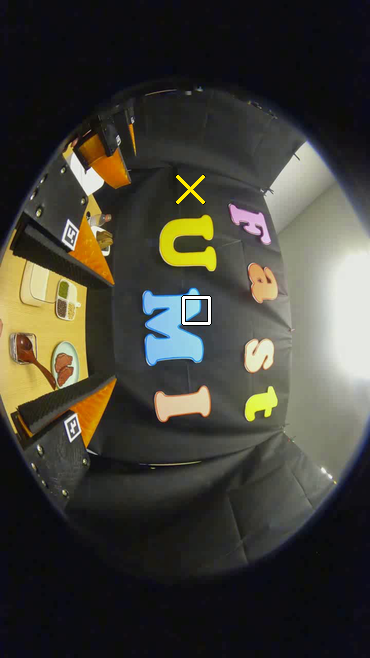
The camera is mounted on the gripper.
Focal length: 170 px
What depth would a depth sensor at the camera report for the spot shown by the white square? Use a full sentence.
Relative to the camera, the spot shown by the white square sits at a depth of 764 mm.
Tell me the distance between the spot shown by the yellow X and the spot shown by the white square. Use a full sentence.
Measured in 3D, the distance from the spot shown by the yellow X to the spot shown by the white square is 727 mm.
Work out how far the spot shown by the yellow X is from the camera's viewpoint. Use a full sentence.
The spot shown by the yellow X is at a depth of 691 mm.
